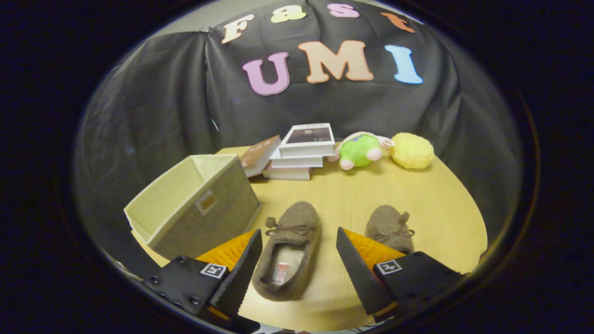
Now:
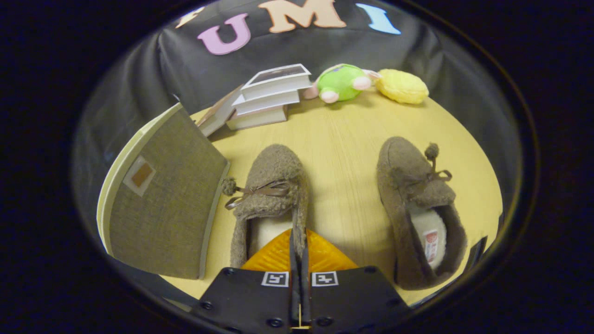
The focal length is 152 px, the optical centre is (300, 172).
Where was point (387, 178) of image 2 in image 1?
[367, 233]
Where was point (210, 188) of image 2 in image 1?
[244, 221]
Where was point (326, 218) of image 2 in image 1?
[325, 255]
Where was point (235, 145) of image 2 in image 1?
[267, 192]
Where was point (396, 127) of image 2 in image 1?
[394, 193]
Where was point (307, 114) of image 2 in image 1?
[327, 177]
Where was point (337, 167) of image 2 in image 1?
[341, 222]
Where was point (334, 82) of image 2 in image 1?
[352, 151]
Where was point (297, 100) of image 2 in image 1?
[321, 164]
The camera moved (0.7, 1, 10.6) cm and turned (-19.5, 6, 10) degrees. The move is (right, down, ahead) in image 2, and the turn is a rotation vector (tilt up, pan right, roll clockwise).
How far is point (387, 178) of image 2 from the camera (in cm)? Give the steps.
Same point in image 1: (367, 233)
Lens distortion: too large to triangulate
Depth ≈ 15.8 cm
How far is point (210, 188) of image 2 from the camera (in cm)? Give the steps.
Same point in image 1: (244, 221)
Lens distortion: too large to triangulate
Depth ≈ 23.1 cm
